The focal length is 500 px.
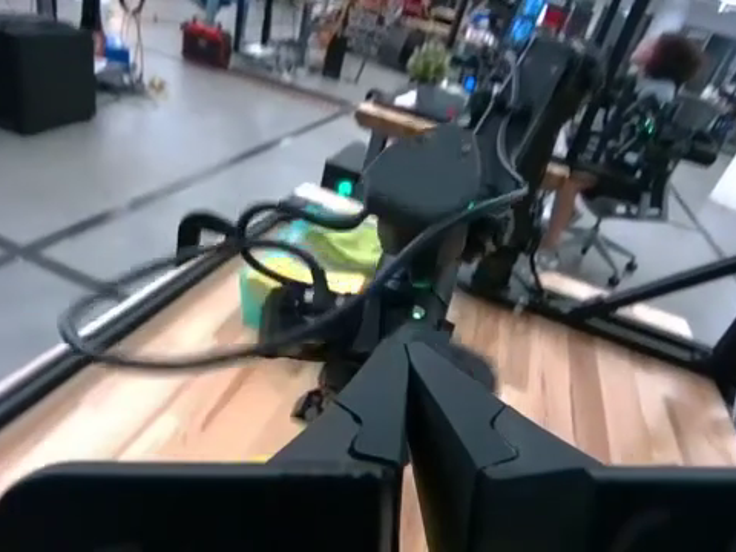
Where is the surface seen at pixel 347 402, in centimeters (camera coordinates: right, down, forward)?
(-0.3, 1.9, 7.5)

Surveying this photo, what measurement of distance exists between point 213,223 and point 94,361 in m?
0.277

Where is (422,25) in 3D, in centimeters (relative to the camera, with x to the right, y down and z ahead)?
(53.9, -249.2, 494.0)

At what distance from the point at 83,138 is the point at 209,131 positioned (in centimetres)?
89.8

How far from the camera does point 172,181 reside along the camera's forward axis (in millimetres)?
2862

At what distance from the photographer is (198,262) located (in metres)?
0.669

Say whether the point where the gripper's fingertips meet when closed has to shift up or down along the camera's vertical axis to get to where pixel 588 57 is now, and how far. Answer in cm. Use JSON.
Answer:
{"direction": "up", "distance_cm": 21.9}

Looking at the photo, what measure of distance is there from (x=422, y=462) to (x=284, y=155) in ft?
12.188

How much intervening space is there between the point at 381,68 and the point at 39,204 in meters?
4.066

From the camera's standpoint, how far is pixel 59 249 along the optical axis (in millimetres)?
2067

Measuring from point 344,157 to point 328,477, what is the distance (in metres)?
2.286

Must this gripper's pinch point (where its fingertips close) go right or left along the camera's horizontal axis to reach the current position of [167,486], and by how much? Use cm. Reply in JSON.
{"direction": "left", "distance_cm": 2.4}

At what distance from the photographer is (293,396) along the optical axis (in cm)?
52.3

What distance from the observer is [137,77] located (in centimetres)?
410.4

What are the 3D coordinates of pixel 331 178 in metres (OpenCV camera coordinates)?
(-0.162, -0.434, 2.226)

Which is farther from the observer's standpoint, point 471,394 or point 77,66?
point 77,66

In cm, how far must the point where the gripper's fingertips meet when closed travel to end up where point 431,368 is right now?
1.8

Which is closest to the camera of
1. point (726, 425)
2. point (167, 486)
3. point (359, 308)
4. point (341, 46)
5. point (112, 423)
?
point (167, 486)

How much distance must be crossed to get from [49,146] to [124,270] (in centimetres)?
140.3

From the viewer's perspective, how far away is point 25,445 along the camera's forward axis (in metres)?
0.405

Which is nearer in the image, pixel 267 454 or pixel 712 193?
pixel 267 454

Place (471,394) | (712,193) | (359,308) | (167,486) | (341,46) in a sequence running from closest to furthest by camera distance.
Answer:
(167,486) < (471,394) < (359,308) < (712,193) < (341,46)

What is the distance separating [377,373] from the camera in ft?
0.290

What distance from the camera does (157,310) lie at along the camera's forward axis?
1.908 ft

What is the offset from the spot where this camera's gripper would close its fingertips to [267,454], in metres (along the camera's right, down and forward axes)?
(-0.103, 0.145, 0.346)

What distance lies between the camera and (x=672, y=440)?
602 mm

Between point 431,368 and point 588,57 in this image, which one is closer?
point 431,368
